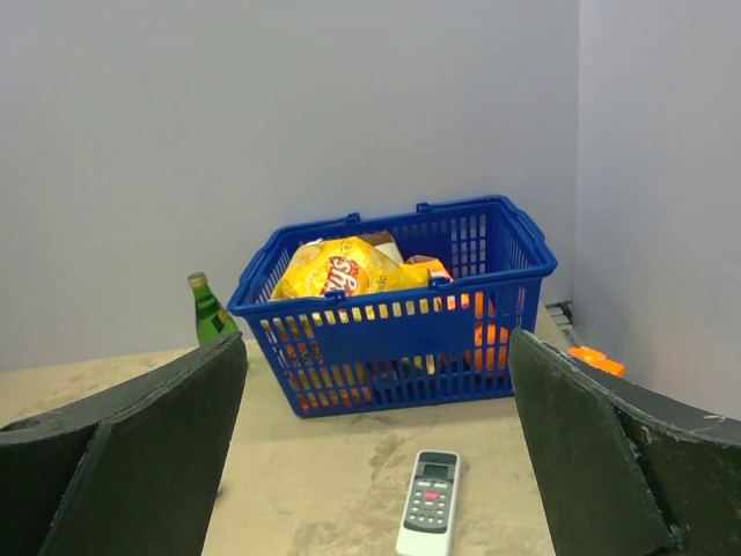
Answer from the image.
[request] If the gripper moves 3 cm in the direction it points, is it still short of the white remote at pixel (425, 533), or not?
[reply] no
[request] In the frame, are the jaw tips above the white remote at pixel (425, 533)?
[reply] yes
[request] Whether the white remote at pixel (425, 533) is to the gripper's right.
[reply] yes
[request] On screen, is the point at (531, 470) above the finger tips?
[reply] no
